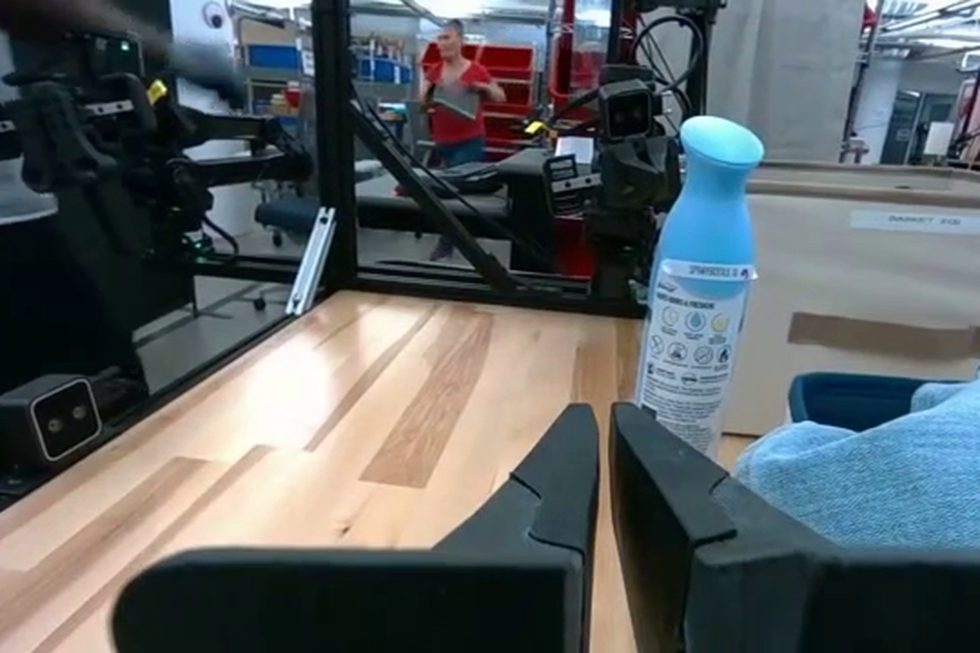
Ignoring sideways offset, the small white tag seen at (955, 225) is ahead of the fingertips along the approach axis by 12 inches.
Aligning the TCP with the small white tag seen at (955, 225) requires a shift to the right.
